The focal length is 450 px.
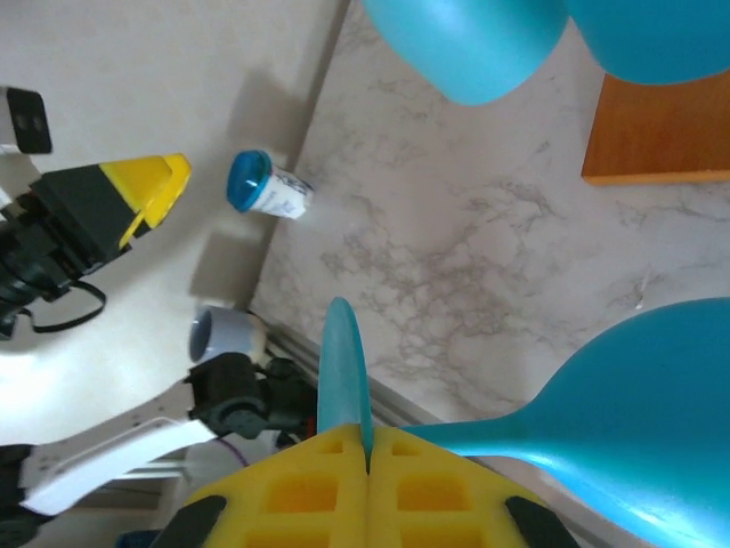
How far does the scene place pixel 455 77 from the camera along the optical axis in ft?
0.737

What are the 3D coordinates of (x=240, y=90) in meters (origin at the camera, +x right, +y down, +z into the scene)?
(-0.215, -0.322, 0.769)

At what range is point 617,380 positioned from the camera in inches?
4.62

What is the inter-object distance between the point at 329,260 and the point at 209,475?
44.0cm

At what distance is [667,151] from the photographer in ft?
1.037

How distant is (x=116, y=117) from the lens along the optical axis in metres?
0.663

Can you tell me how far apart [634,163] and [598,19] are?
0.203 meters

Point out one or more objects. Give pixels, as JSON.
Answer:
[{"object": "teal wine glass", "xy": [639, 400]}]

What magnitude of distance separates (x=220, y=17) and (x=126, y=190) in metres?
0.589

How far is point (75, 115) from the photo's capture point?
2.072ft

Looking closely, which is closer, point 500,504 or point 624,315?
point 500,504

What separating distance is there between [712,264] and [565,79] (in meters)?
0.217

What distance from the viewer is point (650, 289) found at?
1.055ft

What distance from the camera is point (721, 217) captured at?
0.300 metres

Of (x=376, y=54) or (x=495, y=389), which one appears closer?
(x=495, y=389)

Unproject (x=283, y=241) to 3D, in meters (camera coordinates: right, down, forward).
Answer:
(-0.135, -0.060, 0.748)

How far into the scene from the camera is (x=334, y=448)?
0.266 ft

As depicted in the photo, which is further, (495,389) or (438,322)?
(438,322)
